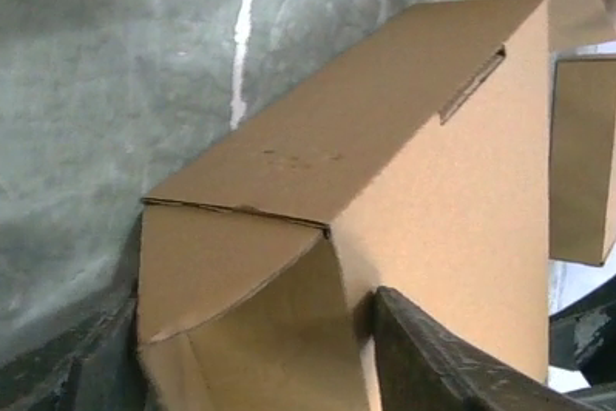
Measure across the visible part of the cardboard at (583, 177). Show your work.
Actual span ≈ 18.1 cm
Edges: (575, 261), (596, 55)
Apparent span = √((596 − 575)² + (261 − 55)²) = 207 px
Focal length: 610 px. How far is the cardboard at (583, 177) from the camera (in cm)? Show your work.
Distance from the camera = focal length × actual span ÷ apparent span = 610 × 18.1 ÷ 207 = 53.3 cm
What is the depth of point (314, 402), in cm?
16.1
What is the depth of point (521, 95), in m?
0.23
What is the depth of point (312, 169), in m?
0.15
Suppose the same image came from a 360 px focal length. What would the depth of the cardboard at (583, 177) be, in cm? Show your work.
Distance from the camera = focal length × actual span ÷ apparent span = 360 × 18.1 ÷ 207 = 31.5 cm
